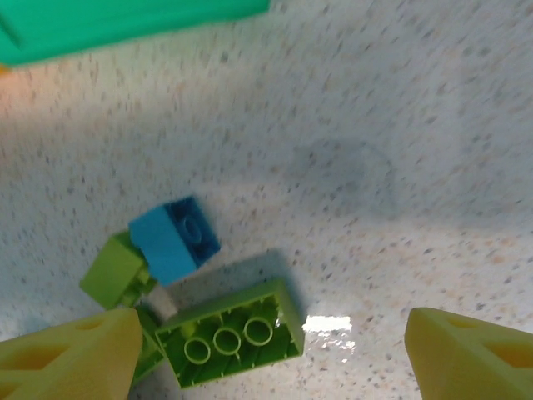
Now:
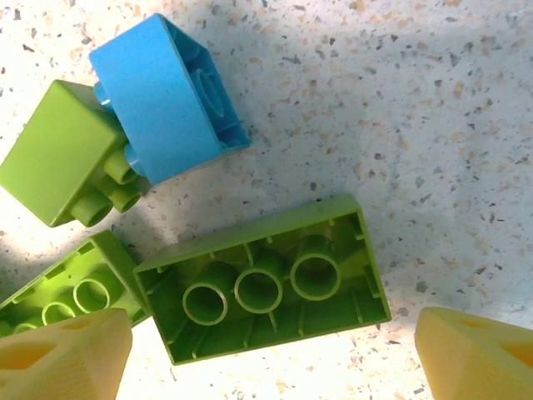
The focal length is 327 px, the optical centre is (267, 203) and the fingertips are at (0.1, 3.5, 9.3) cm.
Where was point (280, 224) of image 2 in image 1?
[235, 301]
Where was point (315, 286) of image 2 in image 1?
[260, 336]
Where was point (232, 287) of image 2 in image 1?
[212, 339]
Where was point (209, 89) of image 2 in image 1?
[191, 226]
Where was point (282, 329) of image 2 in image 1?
[243, 363]
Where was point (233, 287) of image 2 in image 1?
[212, 339]
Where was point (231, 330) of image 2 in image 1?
[214, 366]
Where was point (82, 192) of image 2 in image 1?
[126, 290]
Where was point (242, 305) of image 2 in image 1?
[218, 350]
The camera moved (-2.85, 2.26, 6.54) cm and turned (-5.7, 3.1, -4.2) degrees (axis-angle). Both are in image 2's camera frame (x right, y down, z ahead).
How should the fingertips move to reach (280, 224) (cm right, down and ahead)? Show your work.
Same point in image 1: (235, 301)
Lens distortion: small
With the camera's turn undone = (235, 301) rotated by (5.7, -3.1, 4.2) degrees = (212, 264)
Parallax in x = 212 - 280 = -68 px
Pixels from centre = 212 - 267 = -55 px
Depth = (focal length * move right - pixels from centre * move ahead) / parallax = (327 * (-2.85) - (-55) * 6.54) / (-68) = (-931.95 - (-359.7)) / (-68) = -572.25 / (-68) = 8.4 cm
Right of the camera = (x - centre x) * depth / focal length = (280 - 267) * 8.4 / 327 = 0.3 cm
Down from the camera = (y - centre y) * depth / focal length = (224 - 203) * 8.4 / 327 = 0.5 cm
From the fingertips = (right, down, depth) - fingertips = (0.3, 0.5, 8.4) - (0.1, 3.5, 9.3) = (0.2, -3.0, -0.9) cm
Between the fingers? no
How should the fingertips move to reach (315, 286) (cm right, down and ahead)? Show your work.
Same point in image 1: (260, 336)
Lens distortion: small
With the camera's turn undone = (260, 336) rotated by (5.7, -3.1, 4.2) degrees = (235, 298)
Parallax in x = 235 - 315 = -80 px
Pixels from centre = 235 - 267 = -32 px
Depth = (focal length * move right - pixels from centre * move ahead) / parallax = (327 * (-2.85) - (-32) * 6.54) / (-80) = (-931.95 - (-209.28)) / (-80) = -722.67 / (-80) = 9.0 cm
Right of the camera = (x - centre x) * depth / focal length = (315 - 267) * 9.0 / 327 = 1.3 cm
Down from the camera = (y - centre y) * depth / focal length = (286 - 203) * 9.0 / 327 = 2.3 cm
From the fingertips = (right, down, depth) - fingertips = (1.3, 2.3, 9.0) - (0.1, 3.5, 9.3) = (1.2, -1.2, -0.3) cm
Between the fingers? maybe
